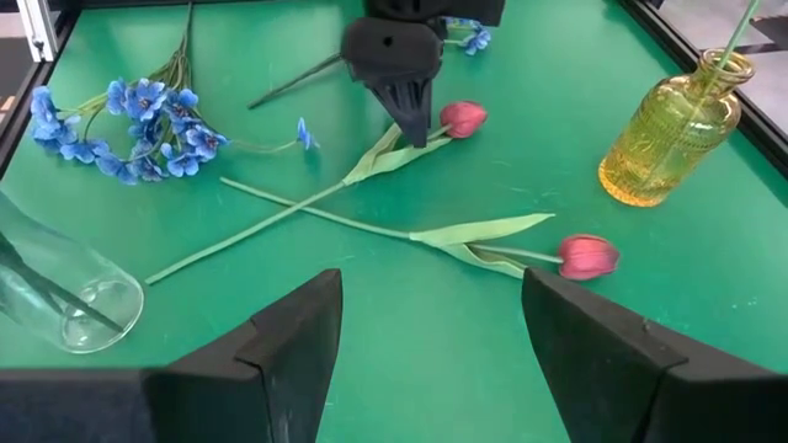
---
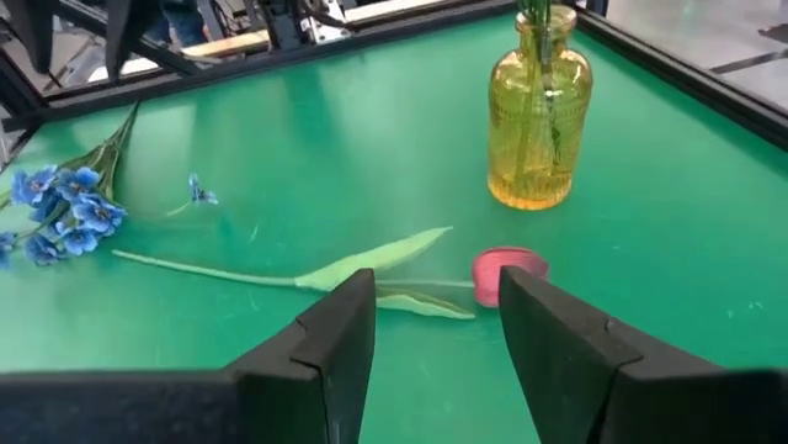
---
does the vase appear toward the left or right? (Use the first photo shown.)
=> right
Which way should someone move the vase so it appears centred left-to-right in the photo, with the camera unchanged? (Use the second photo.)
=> left
